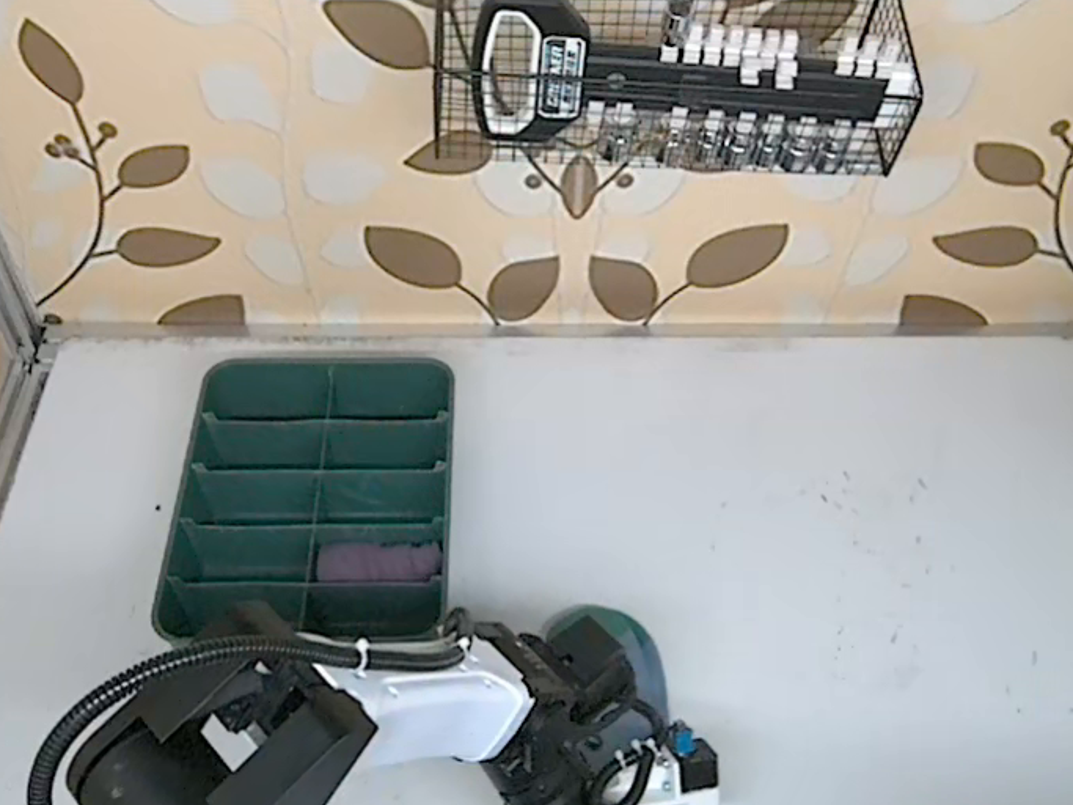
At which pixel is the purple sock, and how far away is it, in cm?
(335, 560), 98.0 cm
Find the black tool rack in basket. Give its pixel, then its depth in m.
(693, 95), 0.846 m
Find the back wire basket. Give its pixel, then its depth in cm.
(662, 36), 82.1 cm
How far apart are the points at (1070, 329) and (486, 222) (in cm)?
64.5
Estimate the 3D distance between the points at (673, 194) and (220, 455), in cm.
50.5
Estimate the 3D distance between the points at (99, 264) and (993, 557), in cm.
92.7
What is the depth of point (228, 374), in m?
1.08
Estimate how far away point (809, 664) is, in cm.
98.5
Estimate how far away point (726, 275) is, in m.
1.21
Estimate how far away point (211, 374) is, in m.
1.08
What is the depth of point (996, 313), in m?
1.25
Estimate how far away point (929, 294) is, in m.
1.24
